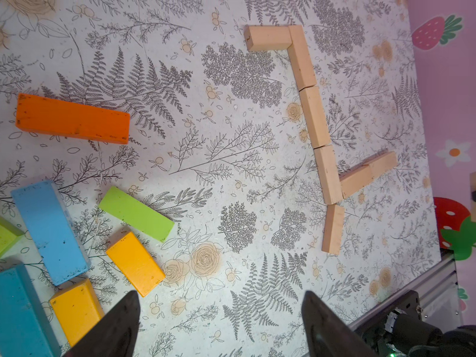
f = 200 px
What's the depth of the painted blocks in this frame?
approx. 7.0 inches
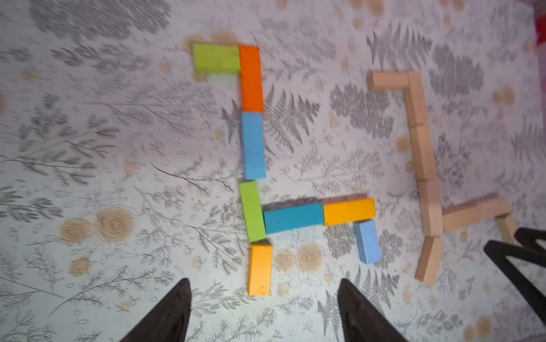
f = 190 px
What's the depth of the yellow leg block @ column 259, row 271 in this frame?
approx. 9.8 inches
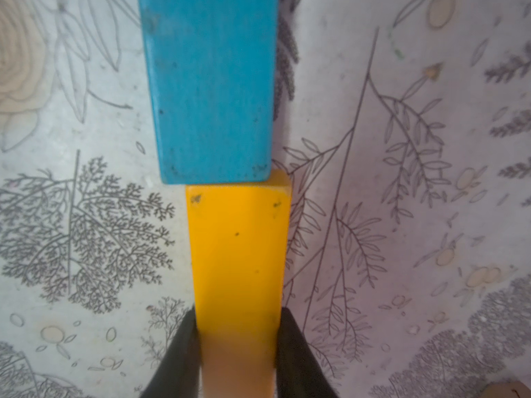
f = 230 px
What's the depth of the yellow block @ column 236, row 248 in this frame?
approx. 2.8 inches
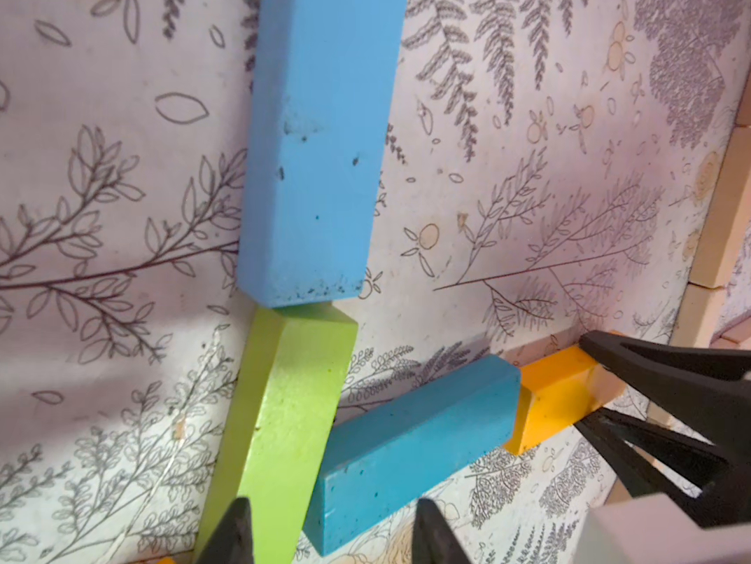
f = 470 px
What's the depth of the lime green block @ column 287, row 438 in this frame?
approx. 4.6 inches
